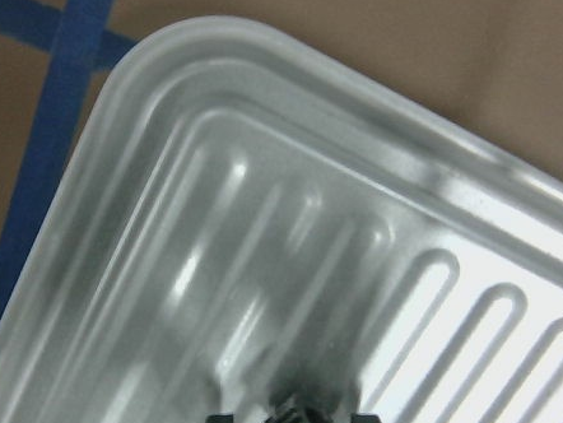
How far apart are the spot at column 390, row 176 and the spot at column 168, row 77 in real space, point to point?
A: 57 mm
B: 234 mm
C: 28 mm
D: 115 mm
A
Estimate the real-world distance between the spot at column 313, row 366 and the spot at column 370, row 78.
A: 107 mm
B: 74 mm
B
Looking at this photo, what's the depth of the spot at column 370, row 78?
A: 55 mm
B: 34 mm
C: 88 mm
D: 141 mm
D
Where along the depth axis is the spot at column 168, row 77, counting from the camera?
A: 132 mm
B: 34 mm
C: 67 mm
A
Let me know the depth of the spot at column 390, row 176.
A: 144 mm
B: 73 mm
A
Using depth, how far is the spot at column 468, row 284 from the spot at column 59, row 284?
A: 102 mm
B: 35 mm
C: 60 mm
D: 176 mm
A
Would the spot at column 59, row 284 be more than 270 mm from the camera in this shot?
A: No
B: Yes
A
